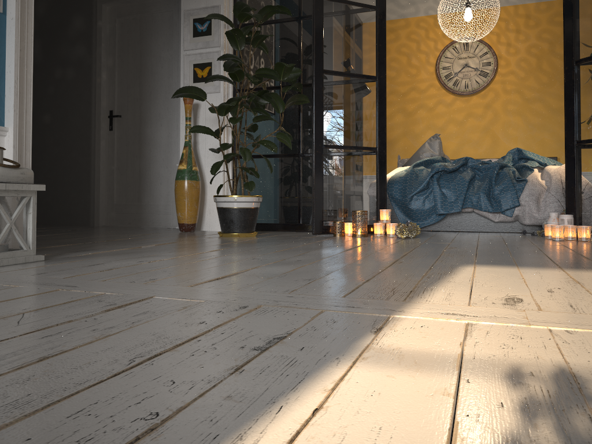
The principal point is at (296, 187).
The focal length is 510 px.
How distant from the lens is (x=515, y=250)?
267cm

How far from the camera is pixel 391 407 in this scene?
0.63 m

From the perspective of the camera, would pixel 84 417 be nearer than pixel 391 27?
Yes

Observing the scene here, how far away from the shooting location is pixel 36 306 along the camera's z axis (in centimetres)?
123

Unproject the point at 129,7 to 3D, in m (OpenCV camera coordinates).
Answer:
(-1.68, -1.81, 5.15)

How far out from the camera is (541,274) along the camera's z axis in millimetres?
1775

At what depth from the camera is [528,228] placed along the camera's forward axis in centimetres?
410

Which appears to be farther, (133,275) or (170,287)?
(133,275)

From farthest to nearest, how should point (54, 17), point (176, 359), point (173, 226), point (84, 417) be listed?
point (54, 17), point (173, 226), point (176, 359), point (84, 417)

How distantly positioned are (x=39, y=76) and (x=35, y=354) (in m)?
5.27

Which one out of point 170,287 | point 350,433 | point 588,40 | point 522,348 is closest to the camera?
point 350,433

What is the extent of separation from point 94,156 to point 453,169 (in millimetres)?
3461

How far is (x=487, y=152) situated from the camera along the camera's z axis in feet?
20.5

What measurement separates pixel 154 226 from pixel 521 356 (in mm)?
4445

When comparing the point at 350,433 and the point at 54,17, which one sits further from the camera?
the point at 54,17

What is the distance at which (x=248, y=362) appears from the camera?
811mm

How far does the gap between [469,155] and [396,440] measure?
20.2 feet

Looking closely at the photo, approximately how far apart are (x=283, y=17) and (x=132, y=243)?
2350 mm

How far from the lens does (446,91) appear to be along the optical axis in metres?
6.43

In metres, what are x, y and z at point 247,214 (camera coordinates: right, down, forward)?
(-0.34, 0.19, 3.61)

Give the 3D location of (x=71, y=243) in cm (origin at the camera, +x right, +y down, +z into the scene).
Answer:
(-134, 34, 306)

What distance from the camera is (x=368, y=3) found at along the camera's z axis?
3969mm

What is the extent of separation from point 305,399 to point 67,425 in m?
0.28
